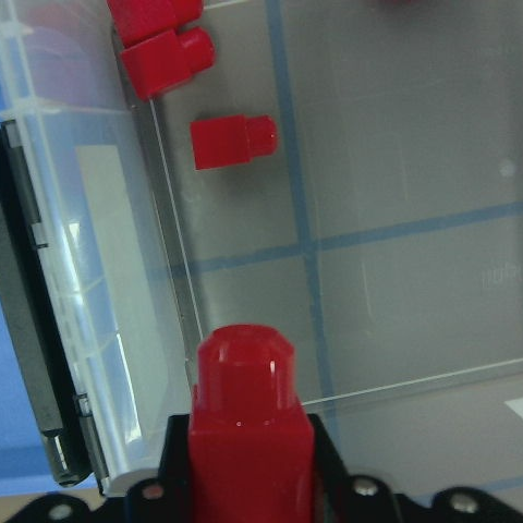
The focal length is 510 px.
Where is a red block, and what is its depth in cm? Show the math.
Position in the image: (229, 141)
Opposite edges: (193, 146), (275, 134)
Span in pixels = sqrt((275 - 193)^2 + (146 - 134)^2) = 83 px
Physical span ≈ 5.6 cm
Distance from the camera = focal length * physical span / span in pixels = 510 * 5.6 / 83 = 34.4 cm
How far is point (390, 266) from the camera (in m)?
0.39
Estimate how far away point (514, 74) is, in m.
0.35
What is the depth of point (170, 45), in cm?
31.4
